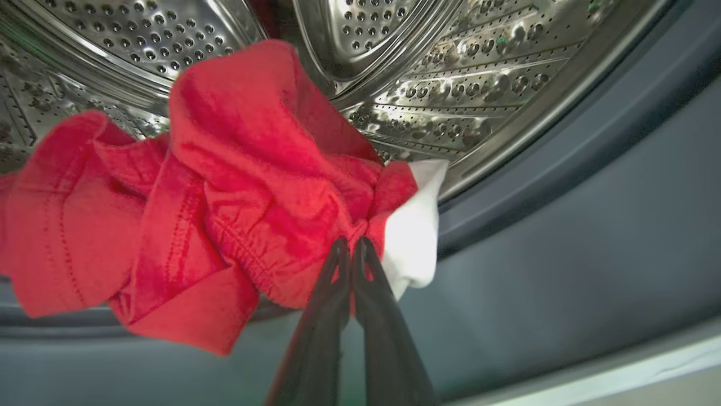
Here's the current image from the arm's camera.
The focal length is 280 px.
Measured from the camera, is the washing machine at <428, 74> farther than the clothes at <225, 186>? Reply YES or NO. YES
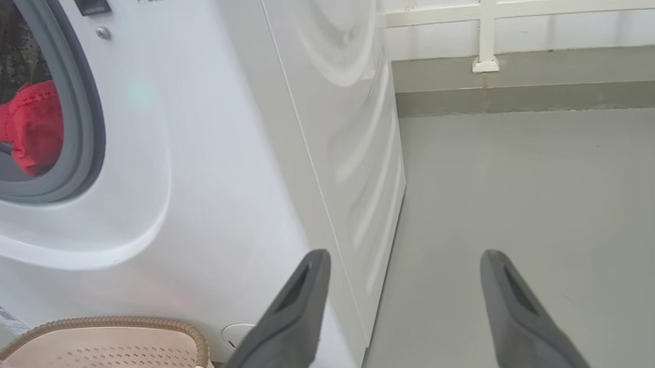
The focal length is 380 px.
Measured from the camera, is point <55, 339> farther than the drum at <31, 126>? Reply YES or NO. YES
